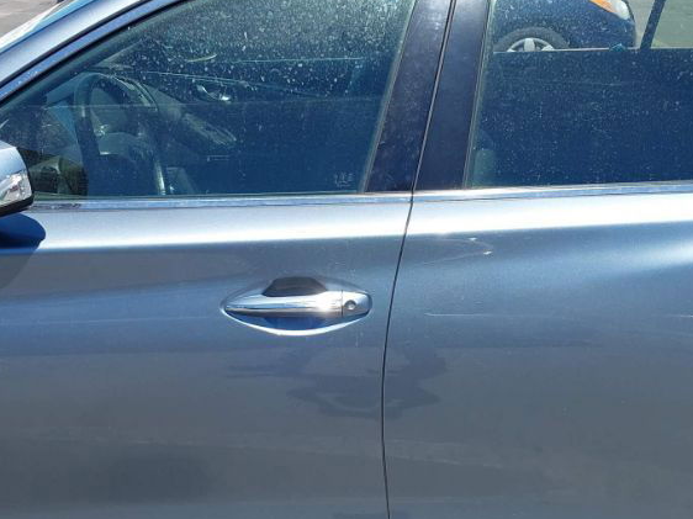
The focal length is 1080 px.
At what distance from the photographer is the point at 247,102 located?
2.34m

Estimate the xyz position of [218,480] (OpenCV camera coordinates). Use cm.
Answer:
(-27, 46, 226)

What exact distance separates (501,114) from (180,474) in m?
1.01

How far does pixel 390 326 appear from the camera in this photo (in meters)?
2.12

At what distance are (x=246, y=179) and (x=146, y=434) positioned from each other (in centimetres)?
57

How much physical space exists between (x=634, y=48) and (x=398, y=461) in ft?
3.48

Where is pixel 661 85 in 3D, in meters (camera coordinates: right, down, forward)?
(0.67, -0.37, 2.28)

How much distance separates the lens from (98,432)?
7.30 feet

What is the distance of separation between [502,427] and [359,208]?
20.7 inches

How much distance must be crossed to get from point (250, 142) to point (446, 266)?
52 cm

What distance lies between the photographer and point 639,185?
2.20m

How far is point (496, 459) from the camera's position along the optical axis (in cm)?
220

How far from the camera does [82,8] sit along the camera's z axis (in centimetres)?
231

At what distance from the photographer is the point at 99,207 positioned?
2.25 m

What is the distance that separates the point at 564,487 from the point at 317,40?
107 centimetres

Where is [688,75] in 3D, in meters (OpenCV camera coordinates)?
(0.73, -0.39, 2.29)

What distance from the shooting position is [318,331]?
2132 millimetres

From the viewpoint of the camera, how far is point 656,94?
7.45 feet
